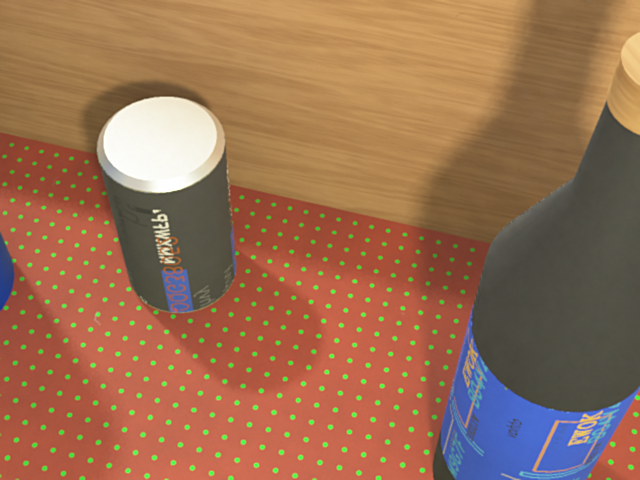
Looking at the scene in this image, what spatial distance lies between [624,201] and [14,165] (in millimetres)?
453

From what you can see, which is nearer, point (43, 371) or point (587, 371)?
point (587, 371)

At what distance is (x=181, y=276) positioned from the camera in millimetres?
552

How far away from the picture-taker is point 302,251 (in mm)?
616

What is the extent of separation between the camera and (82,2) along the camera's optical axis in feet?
1.81

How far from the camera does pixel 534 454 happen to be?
1.383ft

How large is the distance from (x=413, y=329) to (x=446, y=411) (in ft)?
0.35

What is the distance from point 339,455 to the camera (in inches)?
21.07

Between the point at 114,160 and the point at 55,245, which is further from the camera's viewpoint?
the point at 55,245

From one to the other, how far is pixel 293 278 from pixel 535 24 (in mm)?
217

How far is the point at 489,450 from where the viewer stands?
0.44 meters

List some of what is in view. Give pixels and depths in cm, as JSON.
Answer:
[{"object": "can", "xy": [170, 201], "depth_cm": 49.8}]

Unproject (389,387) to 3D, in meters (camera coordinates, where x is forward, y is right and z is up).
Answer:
(0.560, 0.040, -0.084)

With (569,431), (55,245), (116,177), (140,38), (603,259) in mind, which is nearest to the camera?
(603,259)

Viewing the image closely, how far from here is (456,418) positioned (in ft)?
1.49

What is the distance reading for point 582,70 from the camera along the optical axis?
49.3 centimetres

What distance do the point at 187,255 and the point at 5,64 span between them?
0.19 m

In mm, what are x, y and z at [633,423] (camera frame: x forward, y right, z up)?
(549, 175, -103)
